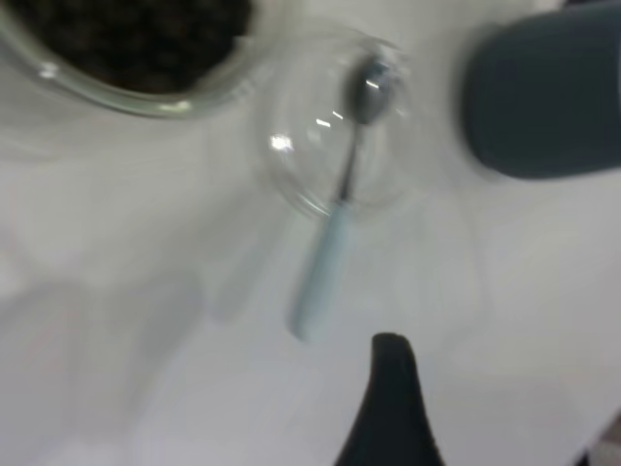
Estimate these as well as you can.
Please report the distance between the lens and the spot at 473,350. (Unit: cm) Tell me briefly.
The spot at 473,350 sits about 36.8 centimeters away.
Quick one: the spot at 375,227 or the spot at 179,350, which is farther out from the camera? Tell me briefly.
Probably the spot at 375,227.
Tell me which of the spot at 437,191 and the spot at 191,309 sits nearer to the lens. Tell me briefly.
The spot at 191,309.
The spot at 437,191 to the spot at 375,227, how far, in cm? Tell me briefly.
Just about 5.4 centimeters.
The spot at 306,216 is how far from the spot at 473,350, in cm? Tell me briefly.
It's about 15.7 centimeters.
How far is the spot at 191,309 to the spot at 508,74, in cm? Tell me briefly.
Around 20.1 centimeters.
